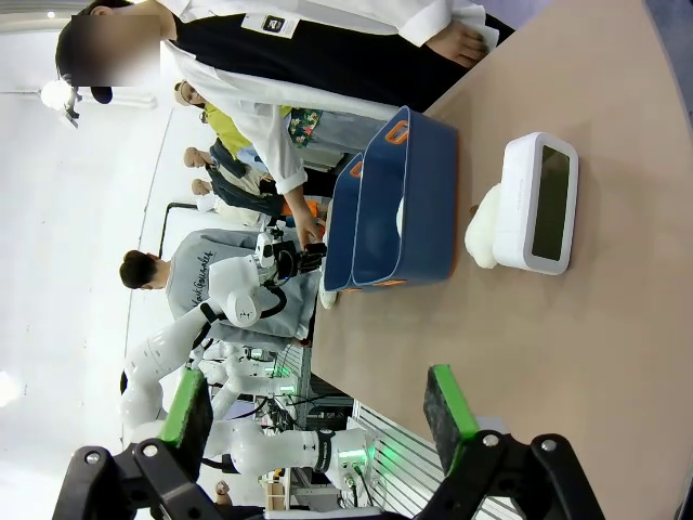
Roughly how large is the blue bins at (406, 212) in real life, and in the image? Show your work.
Physical span ~ 26.0 cm
Opposite edges: (401, 282), (415, 112)
Apparent span = sqrt((415 - 401)**2 + (282 - 112)**2) = 171 px
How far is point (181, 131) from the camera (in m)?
4.906
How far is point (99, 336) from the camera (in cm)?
426.6
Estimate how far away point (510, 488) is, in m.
0.089
